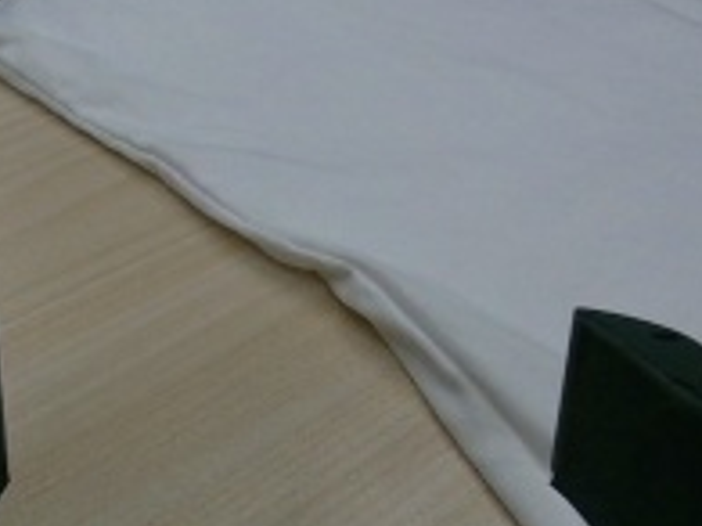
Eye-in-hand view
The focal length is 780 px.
Which would the camera see as farther away: the spot at pixel (484,322) or the spot at pixel (613,73)? spot at pixel (613,73)
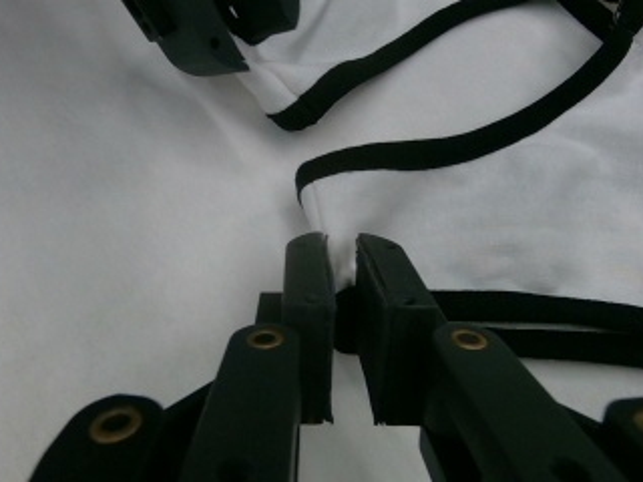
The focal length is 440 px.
Which would the camera see as farther away: the spot at pixel (113,372) or the spot at pixel (161,199)? spot at pixel (161,199)
